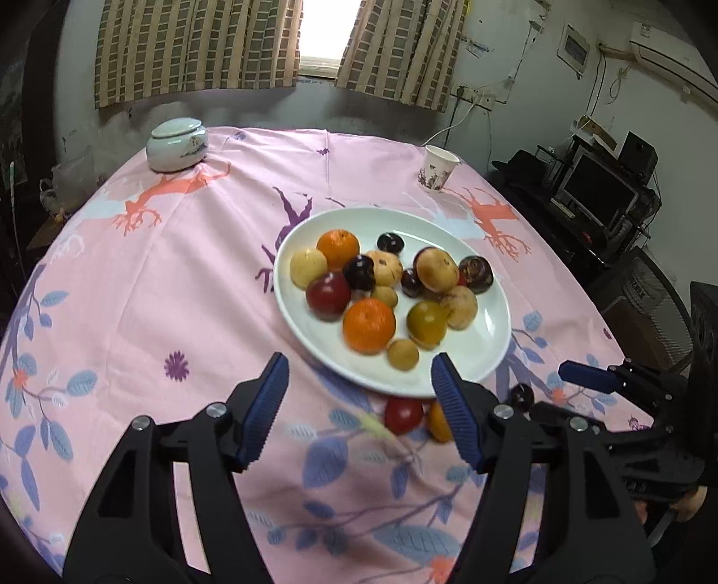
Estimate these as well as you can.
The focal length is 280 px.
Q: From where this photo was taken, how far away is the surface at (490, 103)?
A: ~1.03 metres
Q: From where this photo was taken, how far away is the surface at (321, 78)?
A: ~0.88 metres
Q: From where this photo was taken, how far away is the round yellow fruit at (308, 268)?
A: ~0.25 metres
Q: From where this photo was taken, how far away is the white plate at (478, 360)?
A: ~0.25 metres
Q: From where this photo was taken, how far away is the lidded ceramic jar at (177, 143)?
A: ~0.38 metres
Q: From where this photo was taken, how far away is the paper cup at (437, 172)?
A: ~0.48 metres
